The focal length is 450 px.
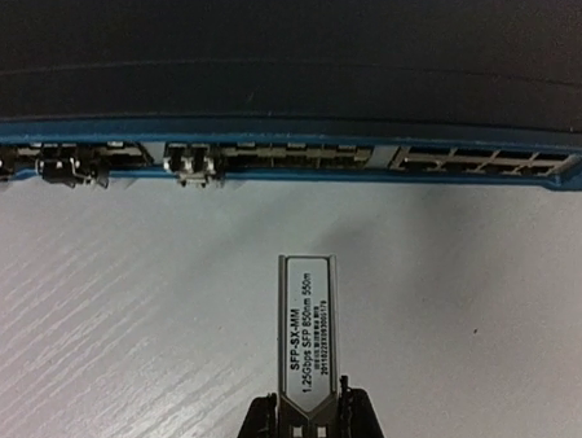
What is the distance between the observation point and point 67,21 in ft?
0.376

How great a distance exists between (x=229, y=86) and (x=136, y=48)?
3.0 centimetres

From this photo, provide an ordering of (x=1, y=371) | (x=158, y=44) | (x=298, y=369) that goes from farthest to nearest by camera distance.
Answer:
(x=1, y=371)
(x=158, y=44)
(x=298, y=369)

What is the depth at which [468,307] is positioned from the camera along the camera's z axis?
0.138 metres

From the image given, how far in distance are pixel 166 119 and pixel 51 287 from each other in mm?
79

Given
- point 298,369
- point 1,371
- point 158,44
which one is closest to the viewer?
point 298,369

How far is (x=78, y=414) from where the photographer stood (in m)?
0.130

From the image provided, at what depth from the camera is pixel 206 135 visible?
0.107 m

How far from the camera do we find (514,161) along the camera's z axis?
0.416 feet

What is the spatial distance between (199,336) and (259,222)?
4.2cm

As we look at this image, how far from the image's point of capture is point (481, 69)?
11.1 cm

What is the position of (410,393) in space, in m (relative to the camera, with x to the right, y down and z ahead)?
(0.038, 0.056, 0.132)

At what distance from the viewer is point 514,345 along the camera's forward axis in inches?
5.32

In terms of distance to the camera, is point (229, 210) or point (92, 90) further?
point (229, 210)

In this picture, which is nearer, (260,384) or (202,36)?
(202,36)

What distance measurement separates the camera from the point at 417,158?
0.128m

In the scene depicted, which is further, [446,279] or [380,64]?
[446,279]

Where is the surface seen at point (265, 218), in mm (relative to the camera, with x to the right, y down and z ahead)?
(-8, 0, 145)

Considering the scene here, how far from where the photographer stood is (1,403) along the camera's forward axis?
130mm

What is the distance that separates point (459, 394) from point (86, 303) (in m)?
0.128

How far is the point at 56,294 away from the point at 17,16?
3.72 inches

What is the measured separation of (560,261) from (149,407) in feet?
0.496

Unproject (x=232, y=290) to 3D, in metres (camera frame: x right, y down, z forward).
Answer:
(-0.019, 0.023, 0.140)
